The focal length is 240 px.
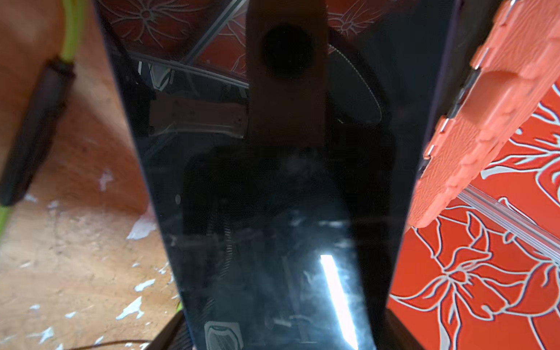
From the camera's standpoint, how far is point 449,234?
2.220 feet

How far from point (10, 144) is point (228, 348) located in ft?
0.278

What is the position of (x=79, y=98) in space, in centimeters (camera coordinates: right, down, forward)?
(-5.1, -1.8, 6.3)

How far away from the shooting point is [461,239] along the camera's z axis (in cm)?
66.2

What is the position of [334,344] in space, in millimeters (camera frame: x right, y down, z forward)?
(19, 57, 85)

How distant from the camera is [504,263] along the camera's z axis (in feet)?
2.003

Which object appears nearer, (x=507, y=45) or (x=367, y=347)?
(x=367, y=347)

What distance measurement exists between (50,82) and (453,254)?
0.823 meters

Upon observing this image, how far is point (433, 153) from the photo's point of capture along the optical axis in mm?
182

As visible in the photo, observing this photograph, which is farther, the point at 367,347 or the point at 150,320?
the point at 150,320

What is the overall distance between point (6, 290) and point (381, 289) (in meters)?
0.119

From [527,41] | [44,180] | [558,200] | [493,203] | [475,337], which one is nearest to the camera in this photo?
[44,180]

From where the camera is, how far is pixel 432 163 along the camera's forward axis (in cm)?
18.6

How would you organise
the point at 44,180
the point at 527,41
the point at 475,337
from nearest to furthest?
the point at 44,180 < the point at 527,41 < the point at 475,337

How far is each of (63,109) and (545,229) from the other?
0.879 meters

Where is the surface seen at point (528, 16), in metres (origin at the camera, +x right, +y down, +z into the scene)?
(0.123, -0.073, 0.123)

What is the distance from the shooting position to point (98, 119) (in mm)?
68

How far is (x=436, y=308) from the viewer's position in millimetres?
612

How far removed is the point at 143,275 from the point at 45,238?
0.045 metres

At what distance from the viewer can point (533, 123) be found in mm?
455

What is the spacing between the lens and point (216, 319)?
0.081 m

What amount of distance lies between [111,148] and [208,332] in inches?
2.56
